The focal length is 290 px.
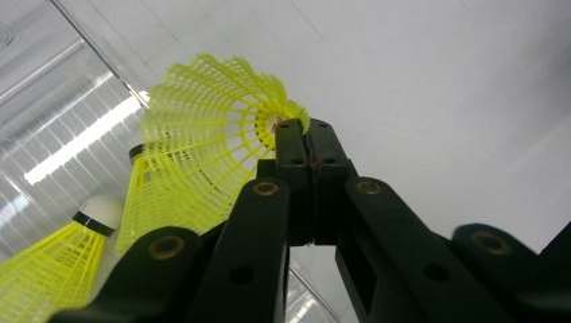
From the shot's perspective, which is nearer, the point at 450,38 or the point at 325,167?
the point at 325,167

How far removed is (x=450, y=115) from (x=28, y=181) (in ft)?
1.09

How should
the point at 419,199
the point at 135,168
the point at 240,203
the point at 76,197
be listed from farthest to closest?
the point at 419,199 → the point at 76,197 → the point at 135,168 → the point at 240,203

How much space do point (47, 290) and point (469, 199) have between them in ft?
1.02

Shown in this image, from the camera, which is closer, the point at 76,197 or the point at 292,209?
the point at 292,209

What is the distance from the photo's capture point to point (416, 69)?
9.76 inches

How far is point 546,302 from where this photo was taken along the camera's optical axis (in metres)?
0.05

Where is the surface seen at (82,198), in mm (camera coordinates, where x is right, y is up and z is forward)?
(-146, -27, 209)

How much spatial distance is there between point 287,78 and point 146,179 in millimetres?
128

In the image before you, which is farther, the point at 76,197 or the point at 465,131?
the point at 465,131

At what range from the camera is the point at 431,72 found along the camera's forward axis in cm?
25.0

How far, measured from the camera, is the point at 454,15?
25.4 centimetres

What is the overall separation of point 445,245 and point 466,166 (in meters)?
0.23

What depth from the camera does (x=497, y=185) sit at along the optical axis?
0.847ft

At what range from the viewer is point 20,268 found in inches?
6.37

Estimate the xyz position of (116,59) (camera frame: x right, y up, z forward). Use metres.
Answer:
(-0.124, 0.075, 0.213)

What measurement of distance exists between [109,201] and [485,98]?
313 millimetres

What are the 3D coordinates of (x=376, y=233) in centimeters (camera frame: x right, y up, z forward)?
(2.0, -1.6, 6.2)

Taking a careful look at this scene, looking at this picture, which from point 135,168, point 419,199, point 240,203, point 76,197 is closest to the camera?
point 240,203

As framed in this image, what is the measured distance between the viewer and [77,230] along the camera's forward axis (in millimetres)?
182

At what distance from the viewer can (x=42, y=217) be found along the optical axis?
0.675 feet

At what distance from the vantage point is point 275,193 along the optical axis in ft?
0.25

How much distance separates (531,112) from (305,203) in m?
0.29
